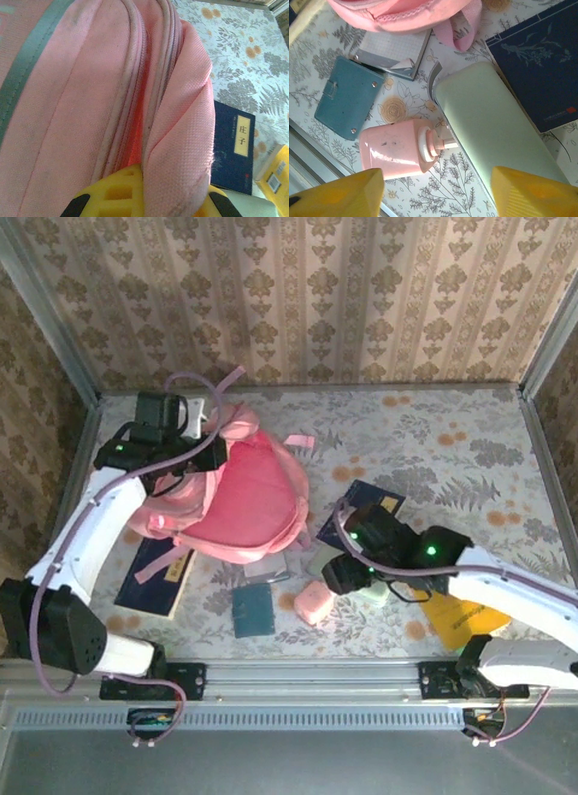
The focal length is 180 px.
Query: what depth is the student bag seen at [81, 90] at
Tell me briefly.
Result: Roughly 10.2 cm from the viewpoint.
Query: Estimate depth: the spot at [274, 12]. Tell me briefly.
Result: Maybe 68.5 cm.
Query: Is the gap between the camera and the spot at [219, 155] smaller than 20 cm?
Result: No
Query: Tell me the distance between the spot at [35, 197] and the student bag seen at [81, 90]. Answer in a sentence.
Result: They're about 6.0 cm apart.
Query: The spot at [24, 158] further away than the spot at [279, 147]?
Result: No
Query: How far back from the lens is the spot at [25, 155]? Tell me briefly.
Result: Roughly 9.2 cm from the viewpoint.
Query: The spot at [77, 88]: less than 6 cm from camera?
Result: No
Query: Depth to the spot at [35, 197], please. Tell me briefly.
Result: 8.7 cm, roughly.
